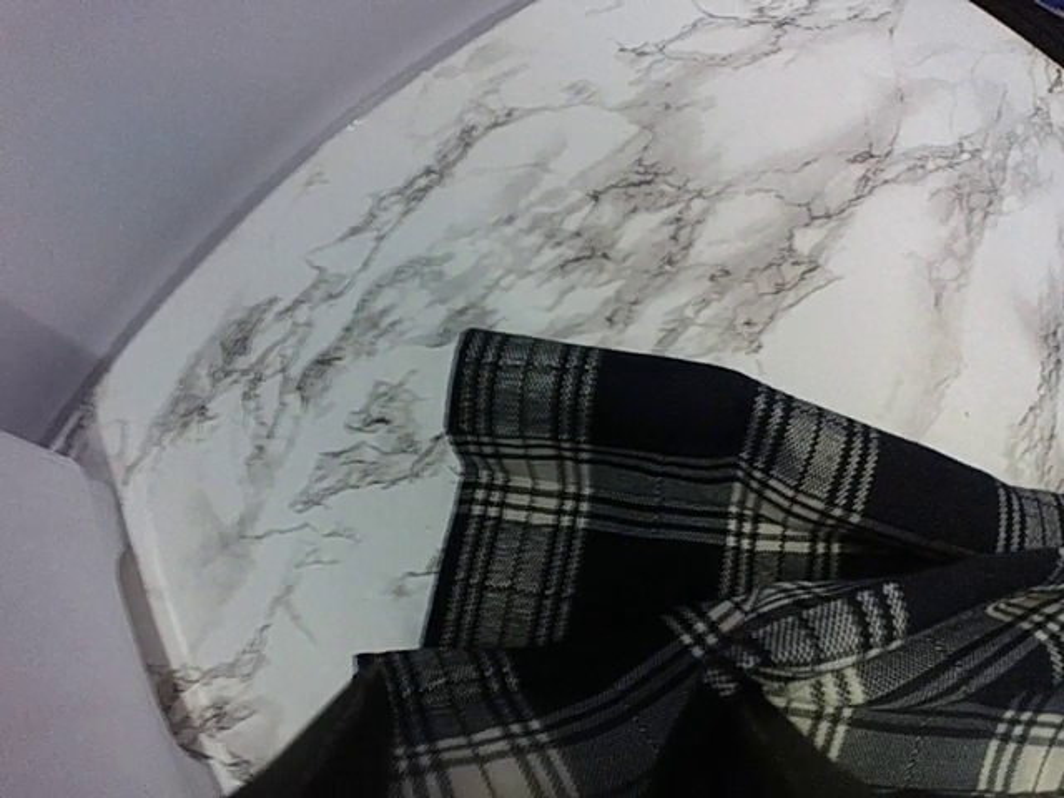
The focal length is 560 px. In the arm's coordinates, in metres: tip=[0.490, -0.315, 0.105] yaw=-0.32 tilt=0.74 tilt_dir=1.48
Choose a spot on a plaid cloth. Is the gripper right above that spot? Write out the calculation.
Plaid cloth: at (715, 586)
Going straight down, the gripper lands at: (603, 642)
Gap right in the image ≈ 0.036 m
Gap up in the image ≈ 0.017 m
Image right, in the arm's axes = (cos(yaw), sin(yaw)) = (cos(-0.32), sin(-0.32)) = (0.949, -0.315)
Image up, in the arm's axes = (-sin(yaw), cos(yaw)) = (0.315, 0.949)
Move = gap right * image right + gap up * image up = 0.036 * (0.949, -0.315) + 0.017 * (0.315, 0.949) = (0.040, 0.005) m
Target = tip + move = (0.490, -0.315) + (0.040, 0.005) = (0.530, -0.310) m
Length of the move = sqrt(0.040^2 + 0.005^2) = 0.040 m
Lined up (within 0.02 m)? 0.040 >= 0.02, so no
